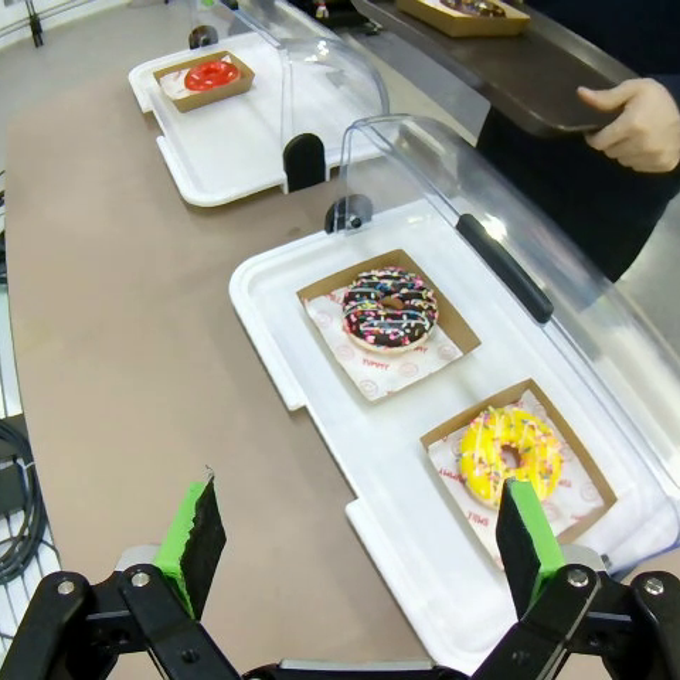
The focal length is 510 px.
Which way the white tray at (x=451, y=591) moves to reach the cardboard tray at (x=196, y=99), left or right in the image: left.
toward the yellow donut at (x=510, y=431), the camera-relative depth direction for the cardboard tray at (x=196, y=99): closer
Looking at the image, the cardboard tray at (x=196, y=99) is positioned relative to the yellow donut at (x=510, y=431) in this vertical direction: up.
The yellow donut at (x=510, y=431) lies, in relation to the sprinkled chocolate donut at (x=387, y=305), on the right side of it in the image.
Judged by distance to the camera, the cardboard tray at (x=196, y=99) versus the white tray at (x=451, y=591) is farther.
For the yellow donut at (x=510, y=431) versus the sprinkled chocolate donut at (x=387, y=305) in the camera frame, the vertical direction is down.
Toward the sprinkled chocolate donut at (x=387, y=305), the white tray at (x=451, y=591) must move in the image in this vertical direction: up.
